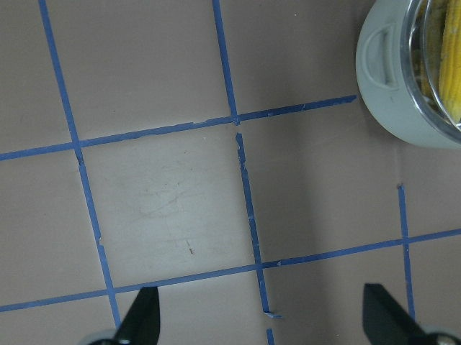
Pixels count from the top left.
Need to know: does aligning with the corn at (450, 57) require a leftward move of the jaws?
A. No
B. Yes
A. No
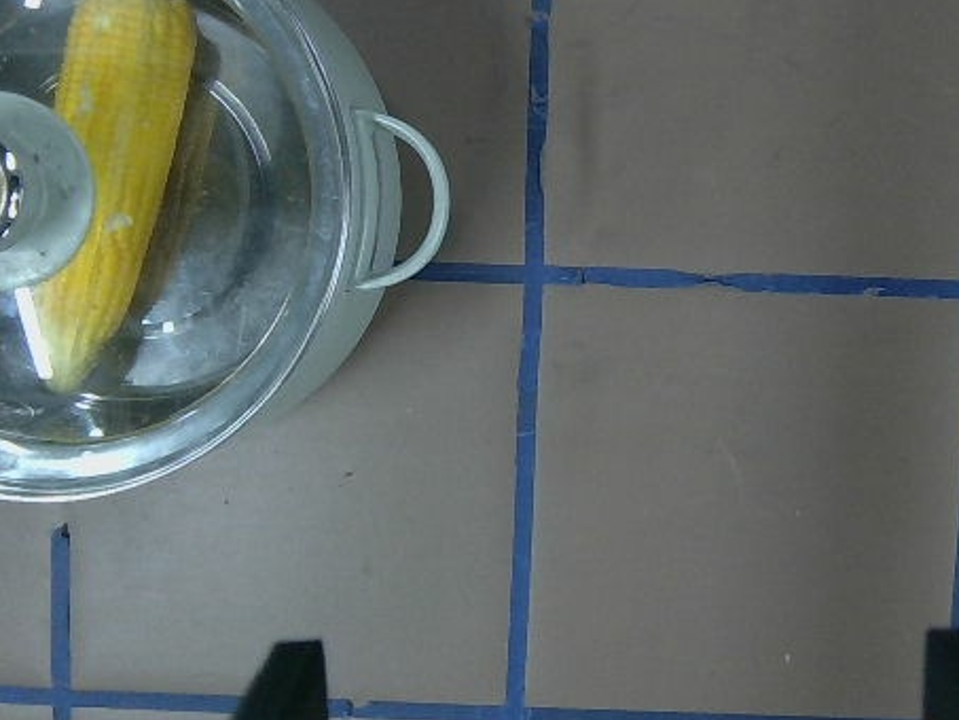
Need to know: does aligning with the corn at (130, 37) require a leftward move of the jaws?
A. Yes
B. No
A. Yes
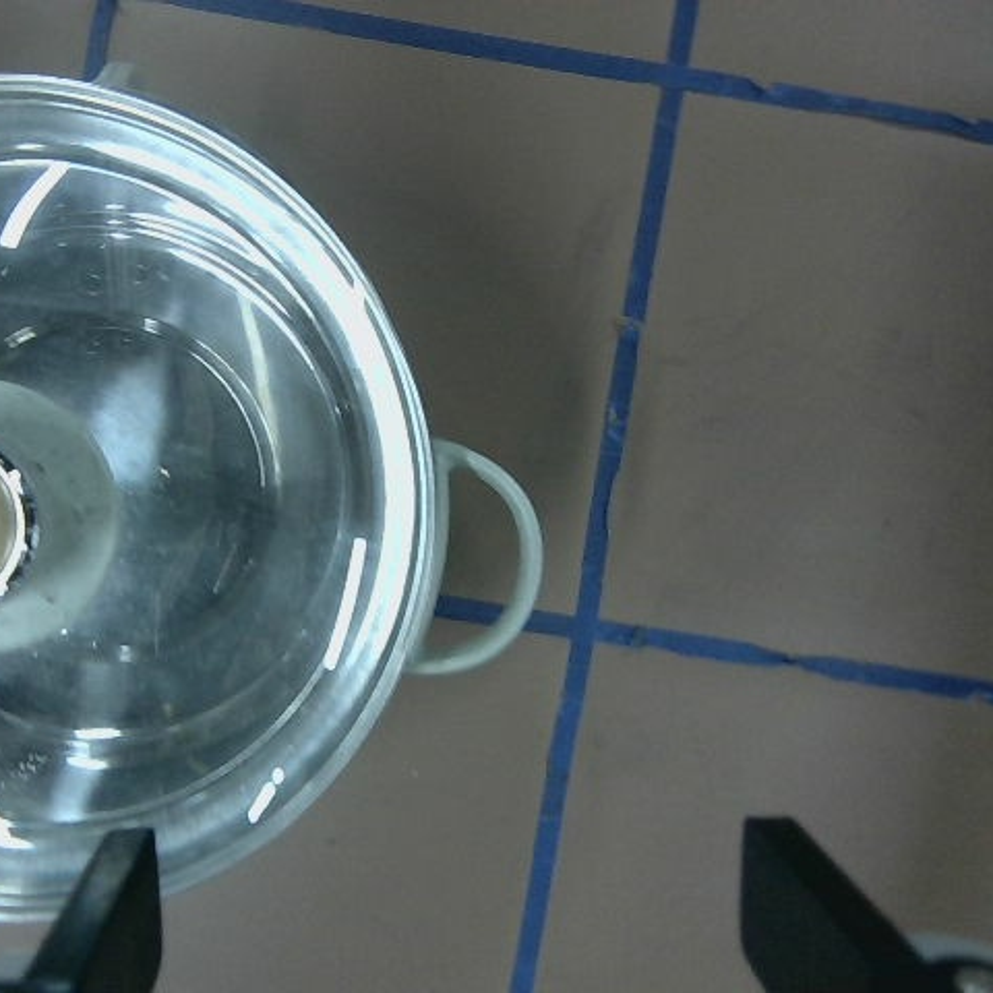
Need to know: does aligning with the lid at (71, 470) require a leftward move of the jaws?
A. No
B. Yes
B. Yes
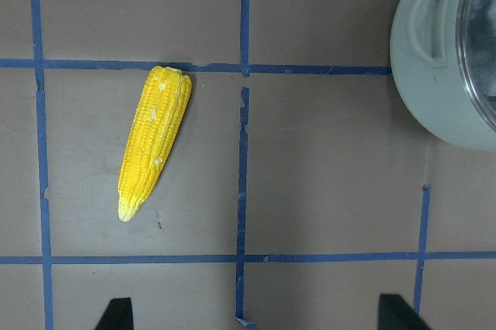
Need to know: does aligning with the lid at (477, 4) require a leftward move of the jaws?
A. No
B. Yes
A. No
